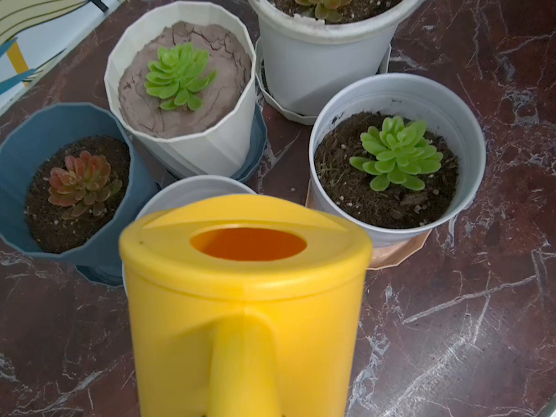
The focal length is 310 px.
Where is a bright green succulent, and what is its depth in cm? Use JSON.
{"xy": [175, 79], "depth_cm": 27.1}
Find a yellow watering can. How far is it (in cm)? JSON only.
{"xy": [246, 269], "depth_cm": 8.3}
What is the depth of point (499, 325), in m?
0.317
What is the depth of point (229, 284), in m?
0.080
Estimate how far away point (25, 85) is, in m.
0.471
